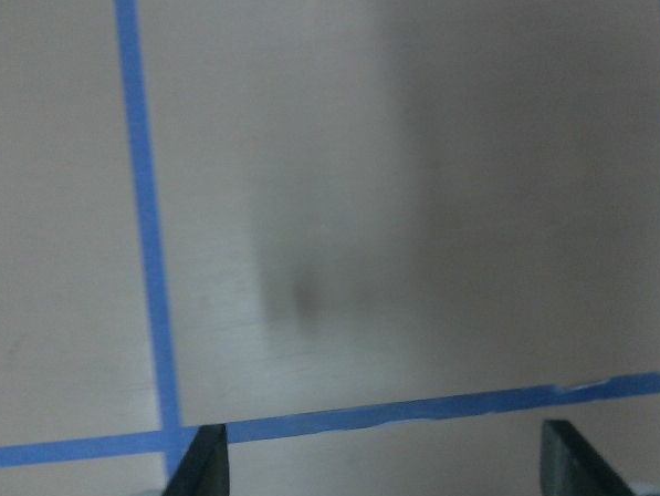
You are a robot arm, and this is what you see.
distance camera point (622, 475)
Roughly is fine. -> 23 cm
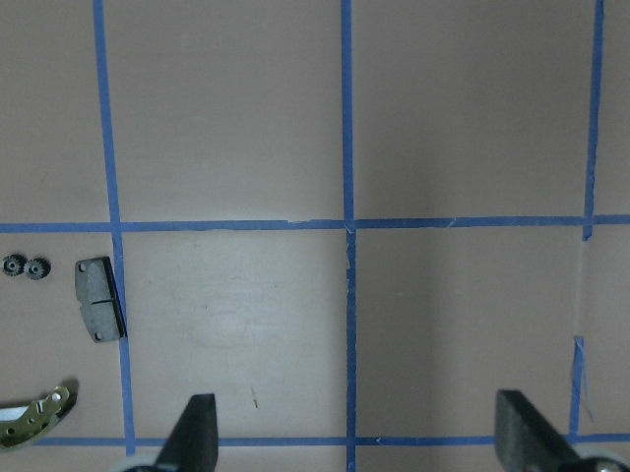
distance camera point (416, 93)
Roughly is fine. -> 45 cm
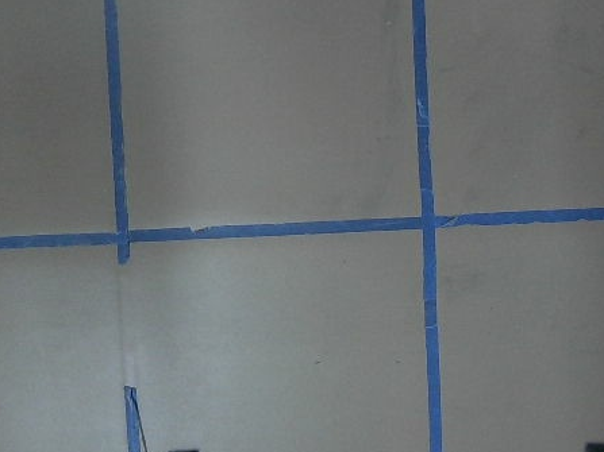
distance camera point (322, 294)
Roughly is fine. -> 51 cm
